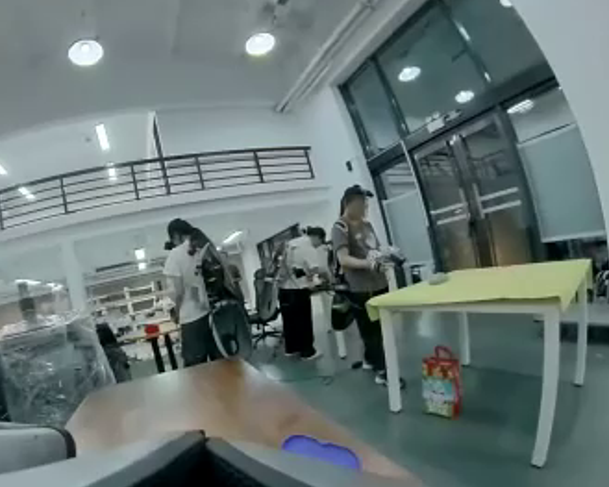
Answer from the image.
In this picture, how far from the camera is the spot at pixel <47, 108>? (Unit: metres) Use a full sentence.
The range from the camera to the spot at pixel <47, 108> is 3.61 metres.
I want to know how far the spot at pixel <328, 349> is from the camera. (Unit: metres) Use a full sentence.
The camera is separated from the spot at pixel <328, 349> by 3.40 metres.
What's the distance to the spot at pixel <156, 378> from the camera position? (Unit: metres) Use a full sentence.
In camera coordinates, the spot at pixel <156, 378> has a depth of 0.84 metres.
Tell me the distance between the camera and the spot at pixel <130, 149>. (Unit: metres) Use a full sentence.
The distance between the lens and the spot at pixel <130, 149> is 5.70 metres.
